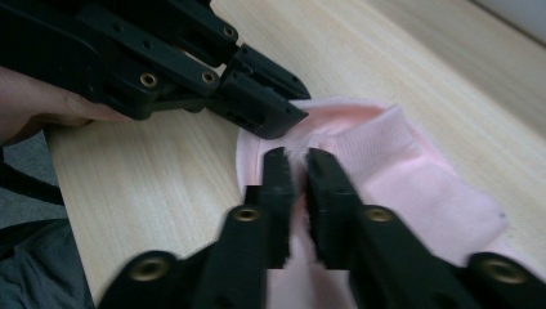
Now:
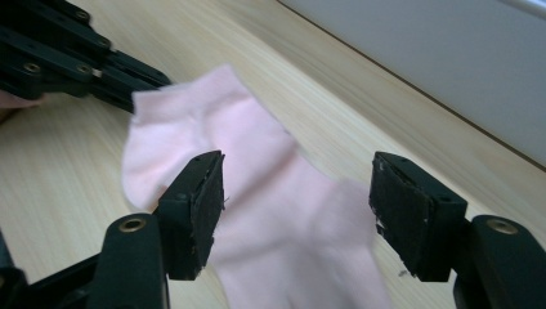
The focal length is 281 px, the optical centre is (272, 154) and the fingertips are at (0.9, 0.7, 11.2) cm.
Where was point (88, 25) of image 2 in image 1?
[209, 5]
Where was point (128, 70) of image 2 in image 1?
[257, 73]
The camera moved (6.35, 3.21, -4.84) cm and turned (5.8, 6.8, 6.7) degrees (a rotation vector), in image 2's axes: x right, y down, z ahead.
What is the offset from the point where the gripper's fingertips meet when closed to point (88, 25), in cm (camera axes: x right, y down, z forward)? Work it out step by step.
Same point in image 1: (209, 5)
Lens distortion: small
Without the rotation = (209, 5) rotated by (-5.8, -6.8, -6.7) degrees = (161, 45)
Parallax in x = 161 - 88 = 73 px
Pixels from centre = 161 - 272 = -111 px
Depth = (focal length × move right - pixels from centre × move ahead) / parallax = (281 × 6.35 - (-111) × (-4.84)) / 73 = (1784.35 - 537.24) / 73 = 1247.11 / 73 = 17.1 cm
Right of the camera ≈ -11.4 cm
Down from the camera ≈ -7.9 cm
From the fingertips = (right, down, depth) - fingertips = (-11.4, -7.9, 17.1) - (0.9, 0.7, 11.2) = (-12.3, -8.6, 5.9) cm
Between the fingers? no
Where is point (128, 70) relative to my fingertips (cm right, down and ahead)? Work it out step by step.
Same point in image 1: (257, 73)
Lens distortion: small
Without the rotation = (257, 73) rotated by (-5.8, -6.8, -6.7) degrees = (216, 106)
Parallax in x = 216 - 128 = 88 px
Pixels from centre = 216 - 272 = -56 px
Depth = (focal length × move right - pixels from centre × move ahead) / parallax = (281 × 6.35 - (-56) × (-4.84)) / 88 = (1784.35 - 271.04) / 88 = 1513.31 / 88 = 17.2 cm
Right of the camera = (x - centre x) × depth / focal length = (128 - 272) × 17.2 / 281 = -8.8 cm
Down from the camera = (y - centre y) × depth / focal length = (70 - 154) × 17.2 / 281 = -5.1 cm
From the fingertips = (right, down, depth) - fingertips = (-8.8, -5.1, 17.2) - (0.9, 0.7, 11.2) = (-9.7, -5.8, 6.0) cm
Between the fingers? no
